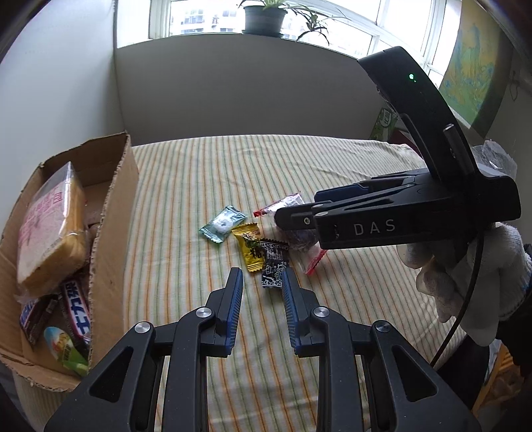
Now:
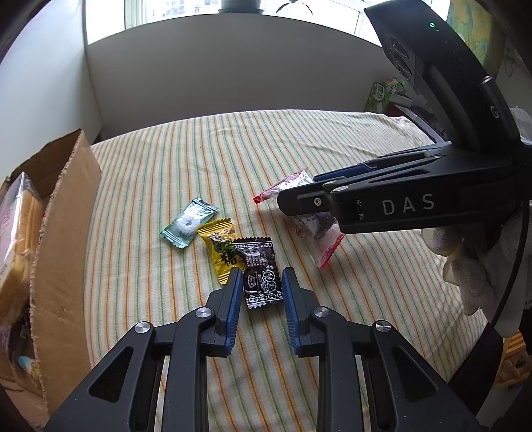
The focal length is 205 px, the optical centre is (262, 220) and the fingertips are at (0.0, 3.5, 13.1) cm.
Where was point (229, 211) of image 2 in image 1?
[255, 218]
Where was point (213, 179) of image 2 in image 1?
[242, 191]
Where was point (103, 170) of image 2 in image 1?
[140, 172]
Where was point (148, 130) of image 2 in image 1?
[181, 142]
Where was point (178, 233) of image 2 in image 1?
[214, 231]
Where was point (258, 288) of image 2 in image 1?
[272, 276]
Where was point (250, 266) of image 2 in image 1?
[272, 258]
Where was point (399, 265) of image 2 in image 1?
[387, 269]
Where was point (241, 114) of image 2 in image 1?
[263, 137]
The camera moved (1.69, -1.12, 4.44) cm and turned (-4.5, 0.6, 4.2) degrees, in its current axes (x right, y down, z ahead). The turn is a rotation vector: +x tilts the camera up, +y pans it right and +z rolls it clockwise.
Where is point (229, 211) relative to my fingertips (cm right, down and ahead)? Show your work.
Same point in image 1: (255, 218)
Lens distortion: small
Without the rotation = (255, 218) rotated by (4.5, -0.6, -4.2) degrees = (252, 202)
Parallax in x = 252 - 229 = 23 px
Pixels from centre = 252 - 262 = -10 px
Depth = (focal length * move right - pixels from centre * move ahead) / parallax = (205 * 1.69 - (-10) * 4.44) / 23 = (346.45 - (-44.4)) / 23 = 390.85 / 23 = 17.0 cm
Right of the camera = (x - centre x) * depth / focal length = (229 - 262) * 17.0 / 205 = -2.7 cm
Down from the camera = (y - centre y) * depth / focal length = (211 - 220) * 17.0 / 205 = -0.7 cm
Offset = (right, down, depth) - fingertips = (-2.7, -0.7, 17.0) - (0.0, 3.5, 13.1) = (-2.7, -4.2, 3.9) cm
Between the fingers? no
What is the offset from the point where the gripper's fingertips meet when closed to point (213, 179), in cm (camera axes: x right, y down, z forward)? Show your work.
Same point in image 1: (242, 191)
Lens distortion: small
Without the rotation = (242, 191) rotated by (4.5, -0.6, -4.2) degrees = (237, 176)
Parallax in x = 237 - 213 = 24 px
Pixels from centre = 237 - 262 = -25 px
Depth = (focal length * move right - pixels from centre * move ahead) / parallax = (205 * 1.69 - (-25) * 4.44) / 24 = (346.45 - (-111)) / 24 = 457.45 / 24 = 19.1 cm
Right of the camera: about -4.7 cm
Down from the camera: about -3.9 cm
Offset = (right, down, depth) - fingertips = (-4.7, -3.9, 19.1) - (0.0, 3.5, 13.1) = (-4.7, -7.4, 6.0) cm
Between the fingers? no
